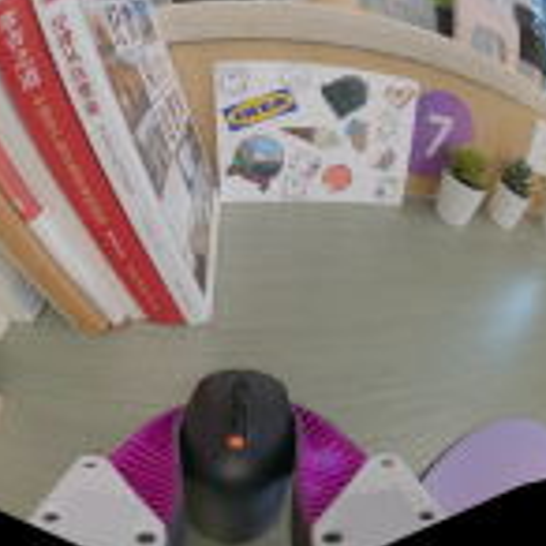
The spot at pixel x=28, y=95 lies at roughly 10.1 cm from the camera.
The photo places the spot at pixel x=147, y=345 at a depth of 22.5 cm.
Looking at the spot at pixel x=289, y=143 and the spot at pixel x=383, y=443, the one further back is the spot at pixel x=289, y=143.
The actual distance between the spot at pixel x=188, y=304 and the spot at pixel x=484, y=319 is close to 26.6 cm.
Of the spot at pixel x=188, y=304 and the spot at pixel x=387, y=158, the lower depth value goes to the spot at pixel x=188, y=304.
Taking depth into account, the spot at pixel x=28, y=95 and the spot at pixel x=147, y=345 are 18.7 cm apart.
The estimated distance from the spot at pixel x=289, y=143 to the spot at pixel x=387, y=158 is 11.1 cm.
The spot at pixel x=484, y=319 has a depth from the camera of 26.2 cm.
